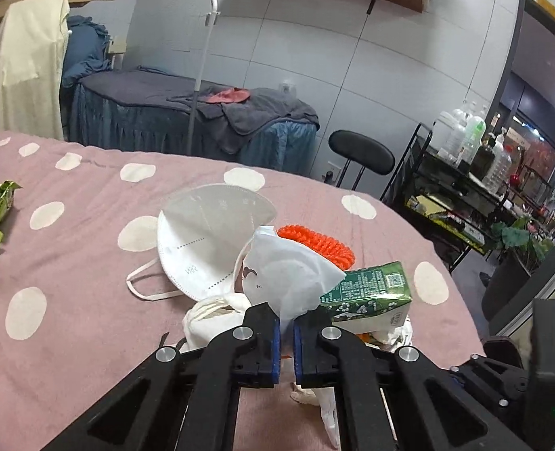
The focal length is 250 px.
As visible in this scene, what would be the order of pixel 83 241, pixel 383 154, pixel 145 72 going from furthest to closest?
pixel 145 72, pixel 383 154, pixel 83 241

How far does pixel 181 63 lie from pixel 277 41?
83.8 cm

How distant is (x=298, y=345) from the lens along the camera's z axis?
0.254 ft

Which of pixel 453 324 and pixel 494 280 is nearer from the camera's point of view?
pixel 453 324

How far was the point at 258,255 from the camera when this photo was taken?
10.8 centimetres

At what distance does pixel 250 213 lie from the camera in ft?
0.749

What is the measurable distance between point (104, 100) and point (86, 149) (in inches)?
33.09

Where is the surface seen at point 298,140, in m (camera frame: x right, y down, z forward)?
(0.083, -0.336, 0.940)

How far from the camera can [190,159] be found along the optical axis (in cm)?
43.5

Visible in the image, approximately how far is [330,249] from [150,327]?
0.603 feet

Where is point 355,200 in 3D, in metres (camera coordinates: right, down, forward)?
(0.137, -0.044, 0.422)

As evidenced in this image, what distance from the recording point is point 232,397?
53mm

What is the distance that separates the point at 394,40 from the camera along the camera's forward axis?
84.8 cm

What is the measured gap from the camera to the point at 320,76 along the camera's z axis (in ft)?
3.680

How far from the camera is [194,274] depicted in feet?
0.726

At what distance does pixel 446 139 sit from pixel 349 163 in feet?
1.687

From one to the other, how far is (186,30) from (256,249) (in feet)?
6.699

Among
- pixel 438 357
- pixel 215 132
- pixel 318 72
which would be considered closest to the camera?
pixel 438 357

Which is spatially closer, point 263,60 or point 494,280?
point 263,60

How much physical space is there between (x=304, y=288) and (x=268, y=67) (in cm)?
147.1

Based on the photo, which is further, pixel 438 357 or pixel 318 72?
pixel 318 72

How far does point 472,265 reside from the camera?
211.1cm

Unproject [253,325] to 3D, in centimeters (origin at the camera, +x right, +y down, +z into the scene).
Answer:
(-0.9, 3.7, 8.6)
